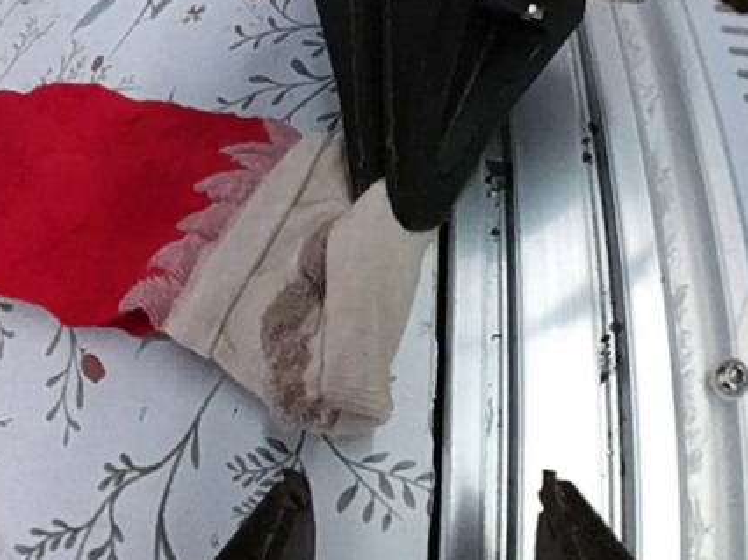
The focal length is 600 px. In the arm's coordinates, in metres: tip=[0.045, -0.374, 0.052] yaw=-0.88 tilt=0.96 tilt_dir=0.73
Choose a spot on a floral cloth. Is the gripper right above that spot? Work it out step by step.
Floral cloth: at (62, 474)
Spot straight below the gripper: (433, 508)
Gap right in the image ≈ -0.107 m
Gap up in the image ≈ -0.001 m
Image right, in the arm's axes = (cos(yaw), sin(yaw)) = (cos(-0.88), sin(-0.88)) = (0.637, -0.771)
Image up, in the arm's axes = (-sin(yaw), cos(yaw)) = (0.771, 0.637)
Move = gap right × image right + gap up × image up = -0.107 × (0.637, -0.771) + (-0.001) × (0.771, 0.637) = (-0.069, 0.082) m
Target = tip + move = (0.045, -0.374) + (-0.069, 0.082) = (-0.024, -0.292) m
Length of the move = √((-0.069)² + 0.082²) = 0.107 m
Lined up (within 0.02 m)? 0.107 ≥ 0.02, so no
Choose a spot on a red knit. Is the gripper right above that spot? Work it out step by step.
Red knit: at (43, 195)
Spot straight below the gripper: (433, 508)
Gap right in the image ≈ -0.118 m
Gap up in the image ≈ 0.079 m
Image right, in the arm's axes = (cos(yaw), sin(yaw)) = (cos(-0.88), sin(-0.88)) = (0.637, -0.771)
Image up, in the arm's axes = (-sin(yaw), cos(yaw)) = (0.771, 0.637)
Move = gap right × image right + gap up × image up = -0.118 × (0.637, -0.771) + 0.079 × (0.771, 0.637) = (-0.014, 0.141) m
Target = tip + move = (0.045, -0.374) + (-0.014, 0.141) = (0.031, -0.233) m
Length of the move = √((-0.014)² + 0.141²) = 0.142 m
Lined up (within 0.02 m)? 0.142 ≥ 0.02, so no
